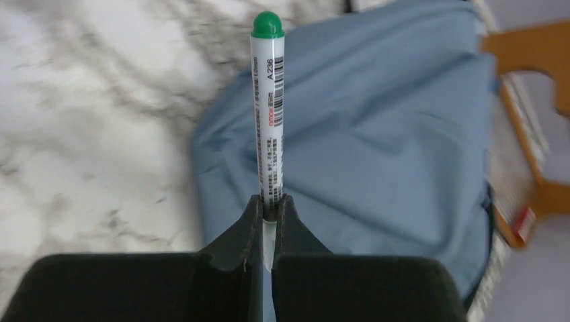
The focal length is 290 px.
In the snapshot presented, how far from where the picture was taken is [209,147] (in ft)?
0.70

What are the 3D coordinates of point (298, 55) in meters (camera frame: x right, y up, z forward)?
(0.008, 0.082, 0.217)

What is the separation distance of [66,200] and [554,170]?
938mm

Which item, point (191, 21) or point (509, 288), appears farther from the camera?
point (509, 288)

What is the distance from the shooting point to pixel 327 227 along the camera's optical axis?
273 mm

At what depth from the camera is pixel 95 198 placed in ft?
0.71

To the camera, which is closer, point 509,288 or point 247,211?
point 247,211

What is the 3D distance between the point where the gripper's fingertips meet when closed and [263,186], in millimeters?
20

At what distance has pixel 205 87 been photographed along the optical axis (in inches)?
9.76

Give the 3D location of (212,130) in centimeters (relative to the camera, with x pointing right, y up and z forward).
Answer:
(-5.5, 2.5, 21.1)

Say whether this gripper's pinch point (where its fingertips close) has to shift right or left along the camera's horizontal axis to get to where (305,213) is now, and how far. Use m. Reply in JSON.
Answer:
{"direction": "right", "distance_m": 0.024}

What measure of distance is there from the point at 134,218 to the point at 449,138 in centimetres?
27.0

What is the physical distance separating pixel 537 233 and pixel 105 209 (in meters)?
0.94

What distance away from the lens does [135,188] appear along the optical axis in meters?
0.23

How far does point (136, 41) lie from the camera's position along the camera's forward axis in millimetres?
214

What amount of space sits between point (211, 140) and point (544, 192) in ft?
2.74

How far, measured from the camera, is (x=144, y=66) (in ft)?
0.72

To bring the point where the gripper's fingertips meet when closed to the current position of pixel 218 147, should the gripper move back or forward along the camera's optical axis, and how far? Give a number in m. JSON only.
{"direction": "forward", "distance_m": 0.067}

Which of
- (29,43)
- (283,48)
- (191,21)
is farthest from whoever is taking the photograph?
(191,21)

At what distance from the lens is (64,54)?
193 mm

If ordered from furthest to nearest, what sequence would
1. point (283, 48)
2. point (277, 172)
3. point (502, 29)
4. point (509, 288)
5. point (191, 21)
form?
point (509, 288) → point (502, 29) → point (191, 21) → point (277, 172) → point (283, 48)

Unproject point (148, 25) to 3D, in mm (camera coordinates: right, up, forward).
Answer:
(-105, 105, 217)

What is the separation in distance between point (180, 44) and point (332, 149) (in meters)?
0.15

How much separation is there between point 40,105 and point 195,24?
0.409 ft

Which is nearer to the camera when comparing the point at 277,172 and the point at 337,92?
the point at 277,172

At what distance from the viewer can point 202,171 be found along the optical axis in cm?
21.8

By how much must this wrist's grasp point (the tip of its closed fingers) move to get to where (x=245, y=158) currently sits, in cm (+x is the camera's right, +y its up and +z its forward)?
(-2.5, 2.3, 7.8)
